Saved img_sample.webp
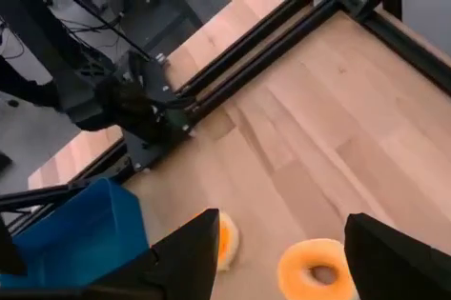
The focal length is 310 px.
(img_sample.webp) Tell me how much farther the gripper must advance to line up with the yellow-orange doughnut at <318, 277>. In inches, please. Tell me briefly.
About 7.6 inches.
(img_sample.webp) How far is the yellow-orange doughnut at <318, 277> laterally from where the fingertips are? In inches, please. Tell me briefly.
Estimate: 2.5 inches to the right.
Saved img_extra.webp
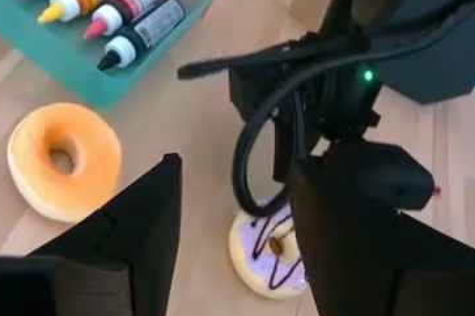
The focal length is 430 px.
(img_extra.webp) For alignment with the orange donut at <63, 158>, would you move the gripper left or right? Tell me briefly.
Left for the orange donut at <63, 158>.
